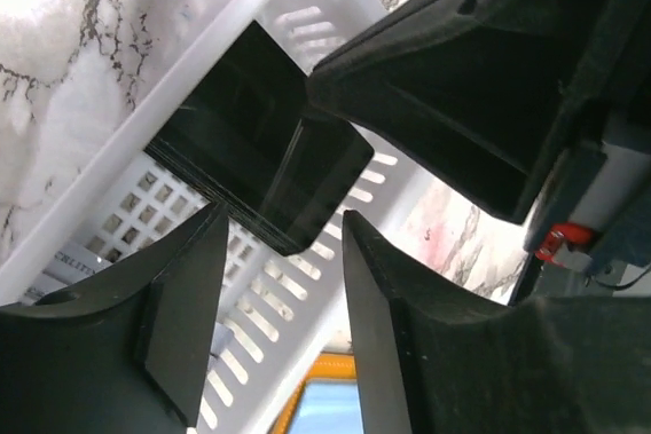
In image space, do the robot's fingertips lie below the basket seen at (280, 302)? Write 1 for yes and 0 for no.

0

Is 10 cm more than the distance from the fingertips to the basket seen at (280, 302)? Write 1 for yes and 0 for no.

1

